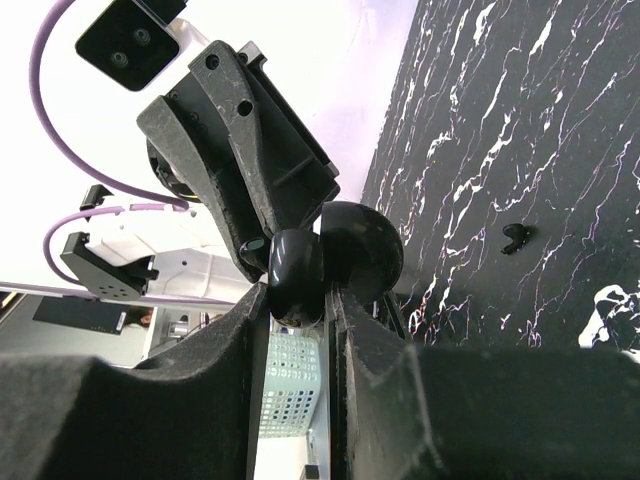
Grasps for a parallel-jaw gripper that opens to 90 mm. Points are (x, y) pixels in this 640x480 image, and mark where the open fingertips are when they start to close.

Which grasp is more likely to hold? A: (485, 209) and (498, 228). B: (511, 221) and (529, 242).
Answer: B

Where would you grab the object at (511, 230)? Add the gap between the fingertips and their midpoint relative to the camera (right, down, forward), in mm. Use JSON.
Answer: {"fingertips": [[520, 215], [520, 255]], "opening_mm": 34, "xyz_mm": [164, -7, 321]}

